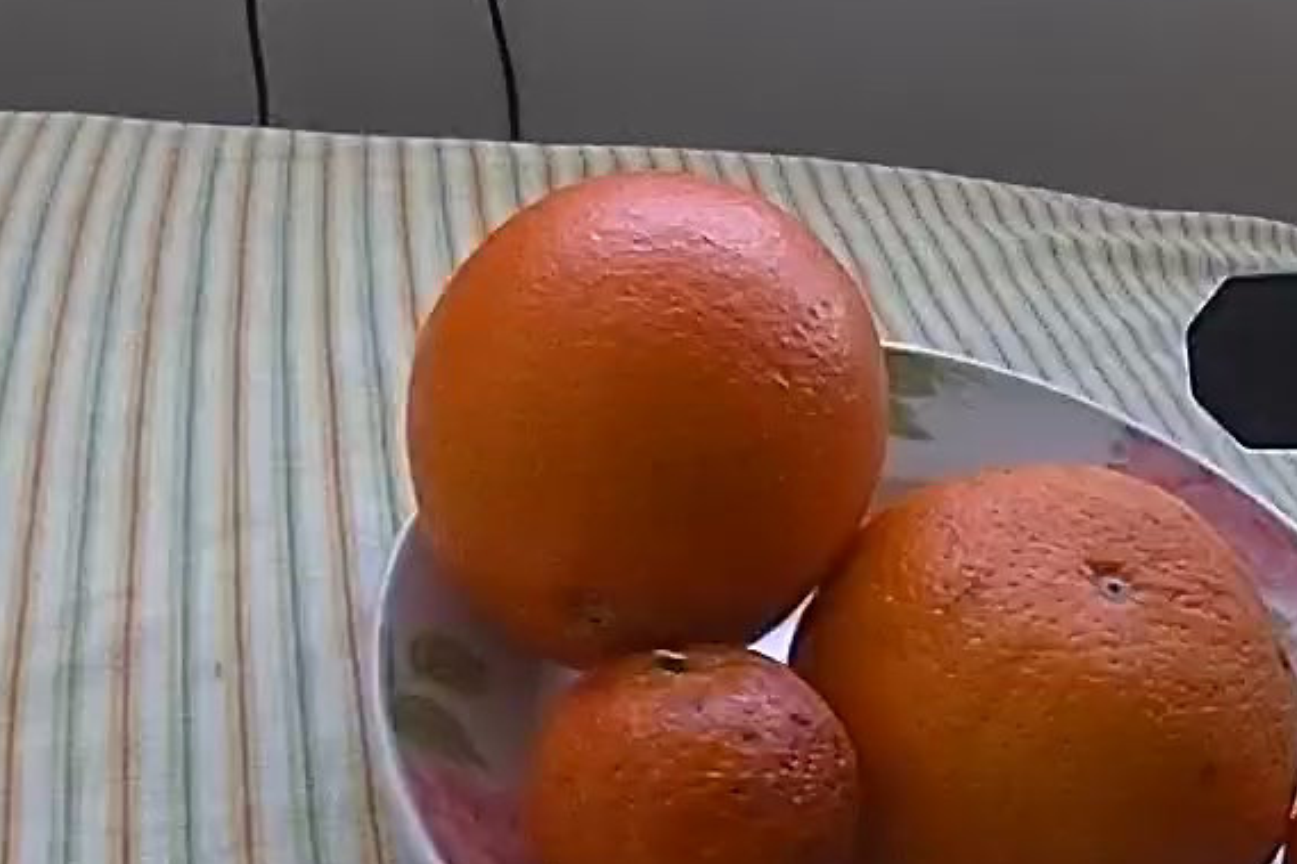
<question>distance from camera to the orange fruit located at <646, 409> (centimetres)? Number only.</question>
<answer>16.2</answer>
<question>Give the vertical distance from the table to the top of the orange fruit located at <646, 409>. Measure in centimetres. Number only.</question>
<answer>8.0</answer>
